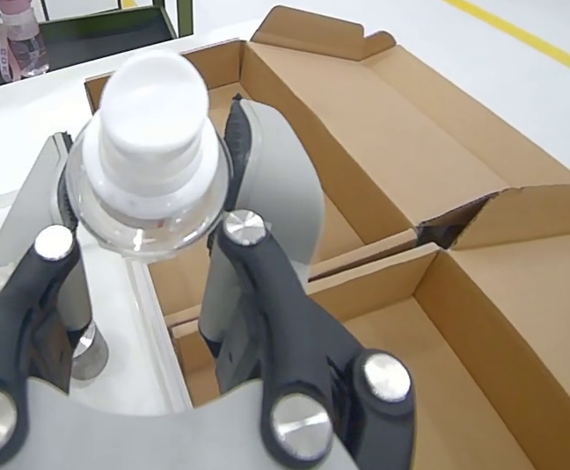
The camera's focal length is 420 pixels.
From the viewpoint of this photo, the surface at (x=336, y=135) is forty-two centimetres away.
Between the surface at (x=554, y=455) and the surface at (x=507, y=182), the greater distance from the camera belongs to the surface at (x=507, y=182).
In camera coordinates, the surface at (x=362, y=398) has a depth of eight centimetres.
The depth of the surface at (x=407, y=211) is thirty-eight centimetres.
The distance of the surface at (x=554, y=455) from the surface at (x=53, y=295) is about thirty-five centimetres.
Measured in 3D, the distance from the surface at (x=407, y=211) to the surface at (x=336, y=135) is ten centimetres.
